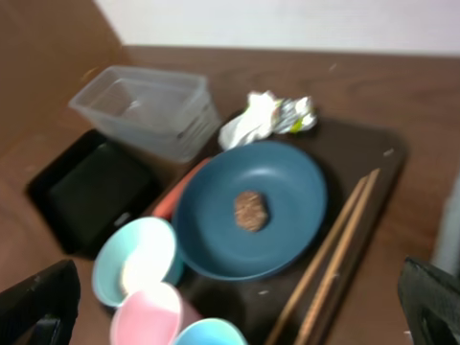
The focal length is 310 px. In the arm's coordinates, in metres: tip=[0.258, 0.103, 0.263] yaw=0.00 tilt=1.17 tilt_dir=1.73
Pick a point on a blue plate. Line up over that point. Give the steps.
Blue plate: at (230, 253)
Spot straight below the gripper: below the image
Gap right in the image ~ -0.117 m
Gap up in the image ~ 0.151 m
Image right, in the arm's axes = (cos(yaw), sin(yaw)) = (cos(0.00), sin(0.00)) = (1.000, 0.000)
Image up, in the arm's axes = (-sin(yaw), cos(yaw)) = (0.000, 1.000)
Move = gap right * image right + gap up * image up = -0.117 * (1.000, 0.000) + 0.151 * (0.000, 1.000) = (-0.117, 0.151) m
Goal = tip + move = (0.258, 0.103) + (-0.117, 0.151) = (0.141, 0.254) m
Distance to move = sqrt((-0.117)**2 + 0.151**2) = 0.191 m
Lined up before moving (within 0.02 m)? 0.191 >= 0.02, so no
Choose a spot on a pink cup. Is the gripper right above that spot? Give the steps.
Pink cup: at (155, 314)
Spot straight below the gripper: below the image
Gap right in the image ~ -0.172 m
Gap up in the image ~ 0.061 m
Image right, in the arm's axes = (cos(yaw), sin(yaw)) = (cos(0.00), sin(0.00)) = (1.000, 0.000)
Image up, in the arm's axes = (-sin(yaw), cos(yaw)) = (0.000, 1.000)
Move = gap right * image right + gap up * image up = -0.172 * (1.000, 0.000) + 0.061 * (0.000, 1.000) = (-0.172, 0.061) m
Goal = tip + move = (0.258, 0.103) + (-0.172, 0.061) = (0.086, 0.164) m
Distance to move = sqrt((-0.172)**2 + 0.061**2) = 0.182 m
Lined up (within 0.02 m)? 0.182 >= 0.02, so no
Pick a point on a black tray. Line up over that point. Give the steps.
Black tray: at (352, 149)
Spot straight below the gripper: below the image
Gap right in the image ~ 0.068 m
Gap up in the image ~ 0.286 m
Image right, in the arm's axes = (cos(yaw), sin(yaw)) = (cos(0.00), sin(0.00)) = (1.000, 0.000)
Image up, in the arm's axes = (-sin(yaw), cos(yaw)) = (0.000, 1.000)
Move = gap right * image right + gap up * image up = 0.068 * (1.000, 0.000) + 0.286 * (0.000, 1.000) = (0.068, 0.286) m
Goal = tip + move = (0.258, 0.103) + (0.068, 0.286) = (0.326, 0.389) m
Distance to move = sqrt(0.068**2 + 0.286**2) = 0.294 m
Lined up before moving (within 0.02 m)? 0.294 >= 0.02, so no
